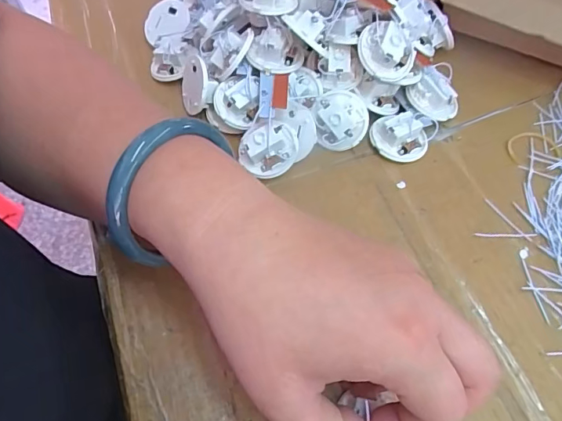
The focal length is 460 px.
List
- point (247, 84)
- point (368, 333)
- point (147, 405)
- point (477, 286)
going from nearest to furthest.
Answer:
point (368, 333) → point (147, 405) → point (477, 286) → point (247, 84)

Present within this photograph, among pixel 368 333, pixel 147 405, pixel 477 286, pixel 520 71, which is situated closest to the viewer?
pixel 368 333

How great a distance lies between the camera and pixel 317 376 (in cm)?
16.5

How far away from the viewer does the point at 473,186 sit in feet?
0.960

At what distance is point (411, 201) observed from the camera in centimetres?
28.8

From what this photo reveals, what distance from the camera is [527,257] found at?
10.49 inches

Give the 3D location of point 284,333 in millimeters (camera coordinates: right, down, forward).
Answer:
(1, 42, 159)

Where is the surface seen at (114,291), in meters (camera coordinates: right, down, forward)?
(-0.094, 0.046, 0.262)

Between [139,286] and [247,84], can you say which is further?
[247,84]

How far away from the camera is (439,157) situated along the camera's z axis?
0.997 feet

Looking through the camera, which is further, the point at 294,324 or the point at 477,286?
the point at 477,286

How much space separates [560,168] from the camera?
29.6 centimetres

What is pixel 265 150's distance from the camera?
0.284 metres

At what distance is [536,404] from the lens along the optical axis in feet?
0.741

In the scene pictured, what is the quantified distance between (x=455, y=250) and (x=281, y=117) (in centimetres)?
13.4

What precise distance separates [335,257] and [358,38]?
177mm

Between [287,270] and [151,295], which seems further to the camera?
[151,295]

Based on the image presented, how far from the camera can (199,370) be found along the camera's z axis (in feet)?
0.780

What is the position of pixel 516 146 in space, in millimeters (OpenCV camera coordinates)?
(157, -42, 308)

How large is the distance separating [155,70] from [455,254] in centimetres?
24.9

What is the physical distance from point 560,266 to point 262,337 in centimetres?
19.3

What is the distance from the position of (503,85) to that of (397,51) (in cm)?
10.7

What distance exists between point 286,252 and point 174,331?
0.366 feet
